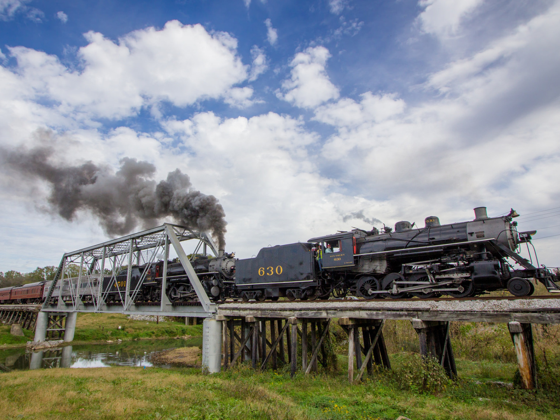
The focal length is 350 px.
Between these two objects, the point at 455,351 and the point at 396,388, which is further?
the point at 455,351

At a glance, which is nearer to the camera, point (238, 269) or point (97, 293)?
point (238, 269)

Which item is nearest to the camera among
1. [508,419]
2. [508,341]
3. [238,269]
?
[508,419]

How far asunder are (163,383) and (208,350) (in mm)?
2696

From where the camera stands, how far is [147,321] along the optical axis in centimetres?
4989

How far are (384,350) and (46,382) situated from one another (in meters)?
14.1

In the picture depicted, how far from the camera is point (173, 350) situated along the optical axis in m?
33.2

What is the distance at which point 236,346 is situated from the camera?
2491 centimetres

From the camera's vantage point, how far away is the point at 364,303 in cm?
1153

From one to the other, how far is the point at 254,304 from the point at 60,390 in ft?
25.3

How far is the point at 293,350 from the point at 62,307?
2847 centimetres

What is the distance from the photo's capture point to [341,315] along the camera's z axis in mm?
11854

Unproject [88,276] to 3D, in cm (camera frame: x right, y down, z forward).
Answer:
(-1569, 545, 2685)

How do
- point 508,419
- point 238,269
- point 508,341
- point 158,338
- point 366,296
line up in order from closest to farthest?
point 508,419
point 366,296
point 238,269
point 508,341
point 158,338

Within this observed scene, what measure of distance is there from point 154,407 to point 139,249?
14972mm

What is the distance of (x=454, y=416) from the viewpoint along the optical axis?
799 cm

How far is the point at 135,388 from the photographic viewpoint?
11.9 m

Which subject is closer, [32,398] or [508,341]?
[32,398]

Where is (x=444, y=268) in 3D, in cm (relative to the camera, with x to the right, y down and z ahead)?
(551, 199, 1227)

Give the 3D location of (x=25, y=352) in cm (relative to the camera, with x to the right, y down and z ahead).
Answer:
(-2403, 1352, 3044)

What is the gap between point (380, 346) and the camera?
15071 millimetres

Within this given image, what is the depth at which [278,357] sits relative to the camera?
17.9 m

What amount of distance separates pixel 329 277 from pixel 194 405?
7.63 metres
